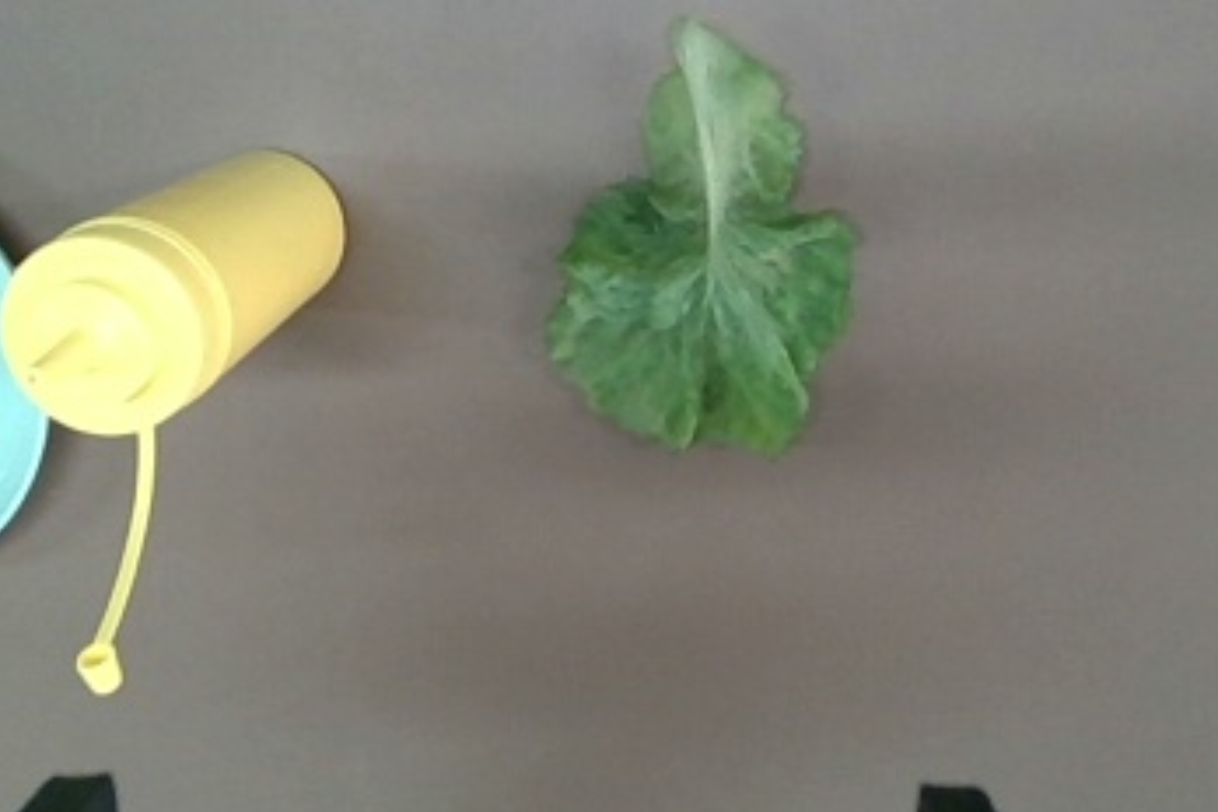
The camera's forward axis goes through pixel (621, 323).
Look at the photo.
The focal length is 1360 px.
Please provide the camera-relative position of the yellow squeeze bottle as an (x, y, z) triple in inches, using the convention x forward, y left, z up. (15.4, 5.5, 0.2)
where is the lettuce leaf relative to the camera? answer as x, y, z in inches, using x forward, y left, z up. (21.2, -1.3, 0.2)
